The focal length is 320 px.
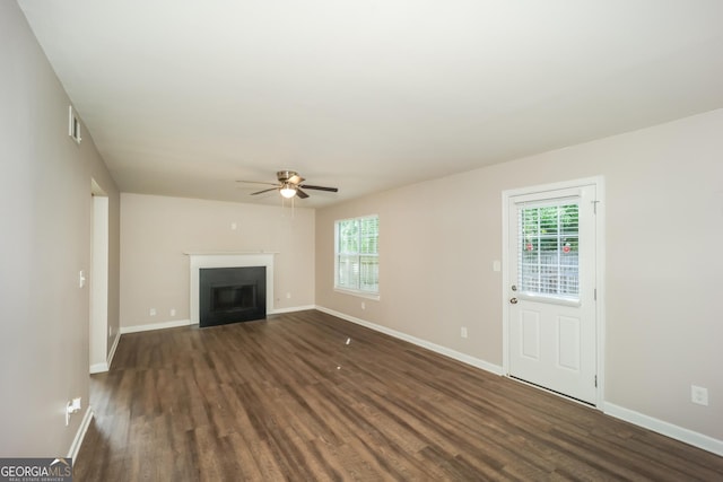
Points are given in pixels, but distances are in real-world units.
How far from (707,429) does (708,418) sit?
0.08m

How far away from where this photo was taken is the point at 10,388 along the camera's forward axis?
1.26 metres

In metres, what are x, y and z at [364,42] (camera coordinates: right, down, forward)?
(0.01, -0.96, 1.52)

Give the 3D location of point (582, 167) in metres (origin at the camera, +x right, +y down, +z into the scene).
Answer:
(2.10, -0.70, 3.01)

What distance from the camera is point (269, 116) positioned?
2379 millimetres

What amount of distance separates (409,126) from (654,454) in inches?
118

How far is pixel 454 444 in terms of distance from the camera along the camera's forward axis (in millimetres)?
2363

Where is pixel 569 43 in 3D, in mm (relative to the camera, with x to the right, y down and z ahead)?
(1011, -959, 1538)

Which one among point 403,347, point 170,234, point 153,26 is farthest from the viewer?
point 170,234

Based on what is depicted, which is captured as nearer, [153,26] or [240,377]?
[153,26]

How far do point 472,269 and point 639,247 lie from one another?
5.43 feet

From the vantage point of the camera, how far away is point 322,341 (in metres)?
4.96

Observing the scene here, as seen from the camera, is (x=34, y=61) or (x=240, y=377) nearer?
(x=34, y=61)

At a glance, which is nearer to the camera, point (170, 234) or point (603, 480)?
point (603, 480)

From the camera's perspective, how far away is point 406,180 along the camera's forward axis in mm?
4598

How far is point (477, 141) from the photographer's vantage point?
9.69ft

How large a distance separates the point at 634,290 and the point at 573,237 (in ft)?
2.15

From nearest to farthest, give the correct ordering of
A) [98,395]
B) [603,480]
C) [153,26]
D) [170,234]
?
[153,26] → [603,480] → [98,395] → [170,234]

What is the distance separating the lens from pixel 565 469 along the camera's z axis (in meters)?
2.11

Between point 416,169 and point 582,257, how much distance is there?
79.7 inches

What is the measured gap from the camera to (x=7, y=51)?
3.93 ft

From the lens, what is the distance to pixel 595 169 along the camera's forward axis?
2922 millimetres

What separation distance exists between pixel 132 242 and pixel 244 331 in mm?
2487
